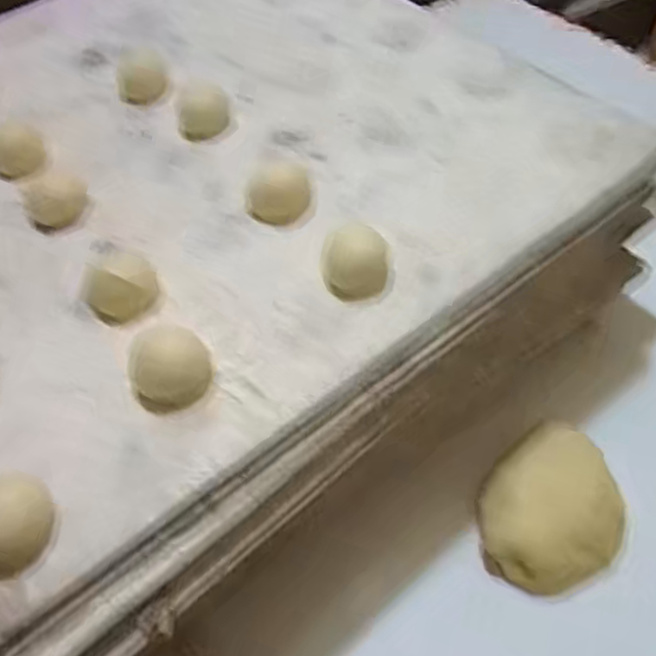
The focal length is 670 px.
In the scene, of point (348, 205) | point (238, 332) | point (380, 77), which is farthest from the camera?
point (380, 77)

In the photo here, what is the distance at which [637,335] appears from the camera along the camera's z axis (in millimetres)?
737

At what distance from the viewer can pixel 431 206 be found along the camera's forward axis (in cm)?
50.7

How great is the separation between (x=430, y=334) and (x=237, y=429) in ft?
0.473

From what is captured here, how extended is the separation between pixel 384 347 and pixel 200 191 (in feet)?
0.657

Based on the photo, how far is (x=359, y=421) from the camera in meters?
0.441

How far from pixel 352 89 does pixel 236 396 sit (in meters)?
0.324

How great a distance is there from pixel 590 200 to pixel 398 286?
0.534ft

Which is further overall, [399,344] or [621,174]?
[621,174]

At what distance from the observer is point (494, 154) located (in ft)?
1.740

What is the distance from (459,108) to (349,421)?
299mm

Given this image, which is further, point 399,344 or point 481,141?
point 481,141

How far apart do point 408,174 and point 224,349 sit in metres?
0.210

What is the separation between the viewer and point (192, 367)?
1.333 ft

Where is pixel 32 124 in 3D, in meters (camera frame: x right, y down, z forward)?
(-0.263, -0.181, 0.559)

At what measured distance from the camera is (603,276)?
612 millimetres

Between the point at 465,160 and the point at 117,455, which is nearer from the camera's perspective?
the point at 117,455

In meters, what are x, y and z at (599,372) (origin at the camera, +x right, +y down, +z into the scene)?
(0.282, 0.044, 0.742)

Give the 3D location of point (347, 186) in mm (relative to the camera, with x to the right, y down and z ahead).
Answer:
(15, -112, 523)

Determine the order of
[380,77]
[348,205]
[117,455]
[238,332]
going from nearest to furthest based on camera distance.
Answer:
1. [117,455]
2. [238,332]
3. [348,205]
4. [380,77]

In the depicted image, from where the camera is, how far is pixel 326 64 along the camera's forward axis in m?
0.619

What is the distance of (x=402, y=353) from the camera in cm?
44.7

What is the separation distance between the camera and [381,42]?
0.636 metres
